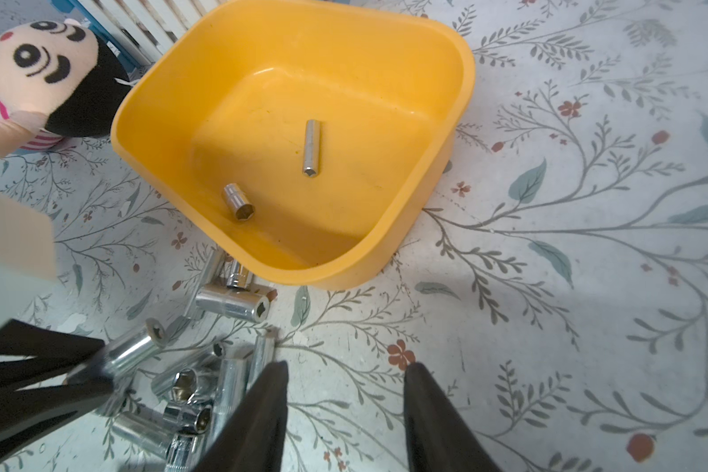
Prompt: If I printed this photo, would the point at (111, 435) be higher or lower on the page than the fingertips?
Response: lower

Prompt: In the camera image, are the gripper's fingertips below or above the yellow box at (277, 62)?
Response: below

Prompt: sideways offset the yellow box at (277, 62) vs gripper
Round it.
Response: left by 7 cm

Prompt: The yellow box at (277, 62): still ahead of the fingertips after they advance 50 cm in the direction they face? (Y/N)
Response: N

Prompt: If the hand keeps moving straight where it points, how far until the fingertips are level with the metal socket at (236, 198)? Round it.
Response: 14 cm

